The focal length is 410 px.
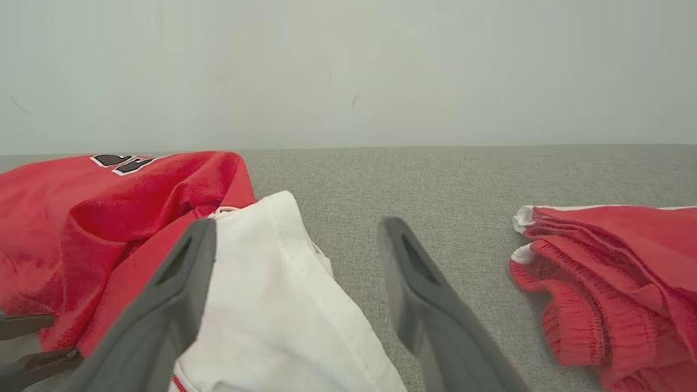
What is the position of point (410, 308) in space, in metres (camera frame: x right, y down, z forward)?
(0.012, 0.023, 0.084)

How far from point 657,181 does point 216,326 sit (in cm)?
37.0

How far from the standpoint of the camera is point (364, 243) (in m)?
0.29

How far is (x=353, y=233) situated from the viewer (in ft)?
0.97

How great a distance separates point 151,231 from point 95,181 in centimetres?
6.1

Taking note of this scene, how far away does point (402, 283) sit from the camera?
3.46 inches

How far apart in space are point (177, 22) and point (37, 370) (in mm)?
466

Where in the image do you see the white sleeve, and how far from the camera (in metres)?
(286, 321), 0.189 metres

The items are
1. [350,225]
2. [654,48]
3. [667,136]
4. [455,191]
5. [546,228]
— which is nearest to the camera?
[546,228]

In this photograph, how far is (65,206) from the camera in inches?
8.76

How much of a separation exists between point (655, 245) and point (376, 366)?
15.0 centimetres

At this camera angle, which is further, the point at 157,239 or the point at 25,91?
the point at 25,91

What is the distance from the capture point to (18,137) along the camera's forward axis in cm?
64.4

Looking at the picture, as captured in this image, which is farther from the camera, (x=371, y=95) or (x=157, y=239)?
(x=371, y=95)

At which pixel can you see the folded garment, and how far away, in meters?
(677, 304), 0.171 meters

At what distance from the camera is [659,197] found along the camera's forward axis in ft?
1.10

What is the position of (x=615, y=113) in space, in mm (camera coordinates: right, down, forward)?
(334, -104, 535)

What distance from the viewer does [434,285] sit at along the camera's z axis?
0.09 meters

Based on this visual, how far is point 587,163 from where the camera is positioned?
38.7 centimetres
